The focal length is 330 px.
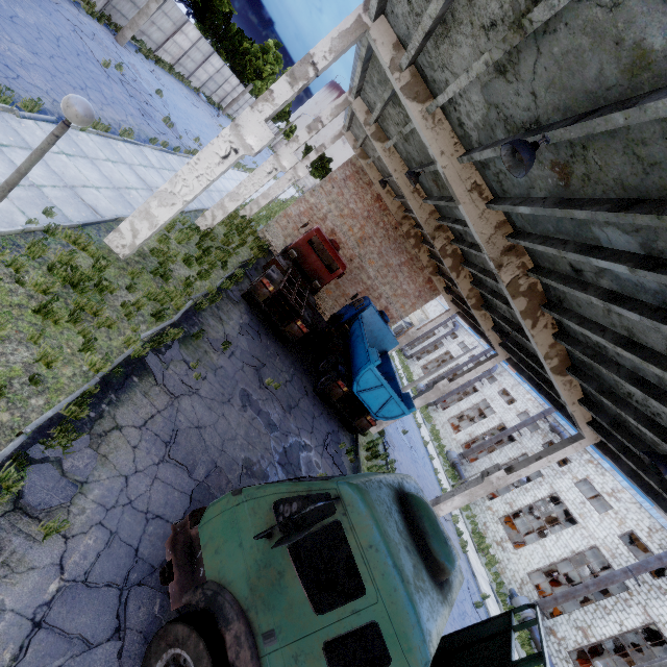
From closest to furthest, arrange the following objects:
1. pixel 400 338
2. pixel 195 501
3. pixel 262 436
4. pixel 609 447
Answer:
pixel 195 501 → pixel 262 436 → pixel 609 447 → pixel 400 338

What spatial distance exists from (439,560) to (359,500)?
1.34 metres

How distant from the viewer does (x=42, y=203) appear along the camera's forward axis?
7246 millimetres

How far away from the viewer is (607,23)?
3164 mm

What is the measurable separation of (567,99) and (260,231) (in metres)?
19.2

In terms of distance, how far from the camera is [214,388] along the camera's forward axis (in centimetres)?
868

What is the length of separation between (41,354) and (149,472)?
255cm

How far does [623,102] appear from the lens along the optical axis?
11.3 feet

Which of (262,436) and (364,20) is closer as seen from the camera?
(364,20)

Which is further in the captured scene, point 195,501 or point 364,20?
point 364,20

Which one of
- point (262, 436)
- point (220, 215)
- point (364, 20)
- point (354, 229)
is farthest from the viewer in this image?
point (354, 229)

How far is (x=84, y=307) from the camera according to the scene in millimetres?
6484

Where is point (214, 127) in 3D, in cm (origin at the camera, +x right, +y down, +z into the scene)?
(-1058, -1826, 2958)

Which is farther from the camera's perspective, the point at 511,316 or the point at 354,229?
the point at 354,229

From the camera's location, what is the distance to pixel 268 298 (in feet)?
43.7

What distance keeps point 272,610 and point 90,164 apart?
38.9 feet

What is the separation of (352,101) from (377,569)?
1407cm

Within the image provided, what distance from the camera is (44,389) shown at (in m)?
5.13

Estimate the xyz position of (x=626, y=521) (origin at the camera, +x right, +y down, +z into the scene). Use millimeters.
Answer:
(20288, 13009, 23062)

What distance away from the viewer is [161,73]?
23969mm

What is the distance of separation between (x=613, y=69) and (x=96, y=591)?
27.7 ft

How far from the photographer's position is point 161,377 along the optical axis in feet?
23.8

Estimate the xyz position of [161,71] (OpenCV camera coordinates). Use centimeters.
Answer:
(-1259, -1913, 2434)
